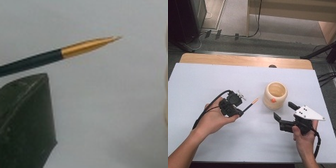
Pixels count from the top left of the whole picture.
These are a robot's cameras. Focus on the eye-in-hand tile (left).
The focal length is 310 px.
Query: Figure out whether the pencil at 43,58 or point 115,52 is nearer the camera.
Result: The pencil at 43,58
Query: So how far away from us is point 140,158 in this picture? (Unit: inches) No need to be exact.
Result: 9 in
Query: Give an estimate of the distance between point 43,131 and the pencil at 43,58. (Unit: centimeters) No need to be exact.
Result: 12 cm
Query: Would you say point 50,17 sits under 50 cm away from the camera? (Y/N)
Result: Y
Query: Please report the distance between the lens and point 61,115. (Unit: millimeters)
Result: 268 mm
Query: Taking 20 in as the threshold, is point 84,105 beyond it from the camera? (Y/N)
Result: N
